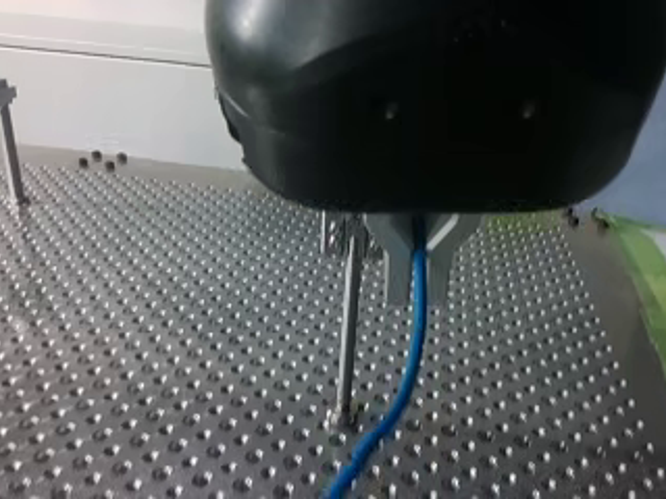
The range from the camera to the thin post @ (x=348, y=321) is 12.7in.
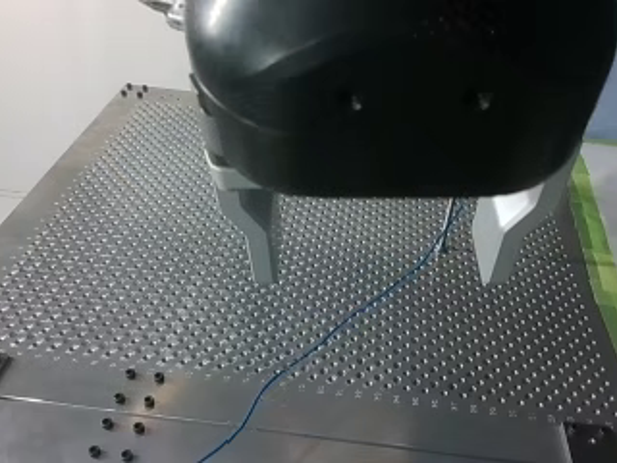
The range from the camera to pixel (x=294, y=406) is 23.3in.
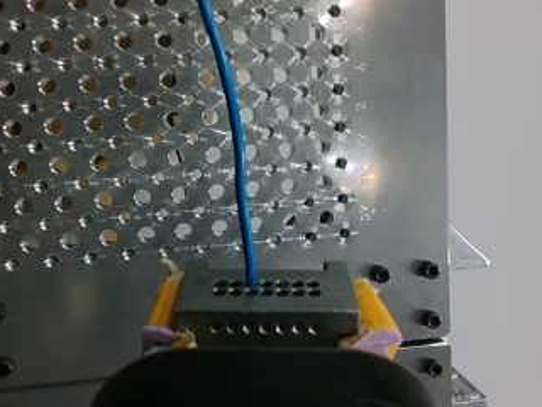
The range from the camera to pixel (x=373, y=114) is 11.2in.
